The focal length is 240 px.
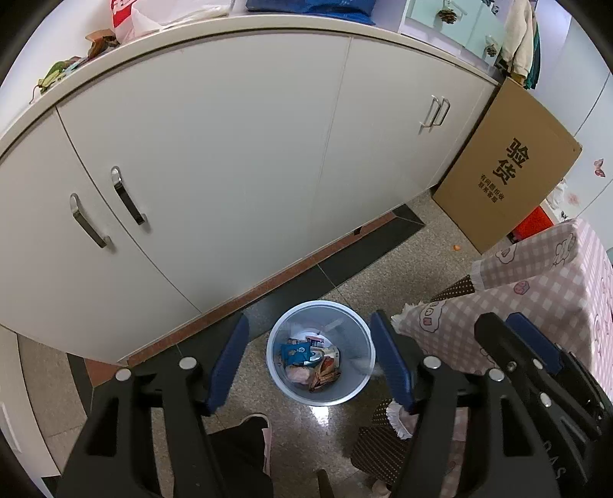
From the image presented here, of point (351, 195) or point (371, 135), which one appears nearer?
point (371, 135)

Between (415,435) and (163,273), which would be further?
(163,273)

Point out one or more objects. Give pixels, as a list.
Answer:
- bin [275,368]

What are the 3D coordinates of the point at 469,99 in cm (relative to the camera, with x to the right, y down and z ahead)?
(56.8, -55.3, 54.7)

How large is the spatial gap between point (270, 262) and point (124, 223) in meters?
0.455

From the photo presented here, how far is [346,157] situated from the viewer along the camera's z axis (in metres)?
0.484

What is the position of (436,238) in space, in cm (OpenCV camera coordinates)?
(63.2, -8.9, 104.5)

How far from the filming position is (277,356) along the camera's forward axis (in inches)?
24.78

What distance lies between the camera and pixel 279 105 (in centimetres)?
28.1

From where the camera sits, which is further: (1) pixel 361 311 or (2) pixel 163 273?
(1) pixel 361 311

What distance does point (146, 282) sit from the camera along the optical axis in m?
0.391

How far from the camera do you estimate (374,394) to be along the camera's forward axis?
0.681 metres

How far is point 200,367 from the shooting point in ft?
0.235

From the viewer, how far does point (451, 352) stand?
1.145 feet

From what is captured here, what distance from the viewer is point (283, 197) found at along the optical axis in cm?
47.3

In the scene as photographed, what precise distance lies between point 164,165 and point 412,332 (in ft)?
1.708

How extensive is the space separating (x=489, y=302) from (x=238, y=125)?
432 mm

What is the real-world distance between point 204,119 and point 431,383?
318 mm
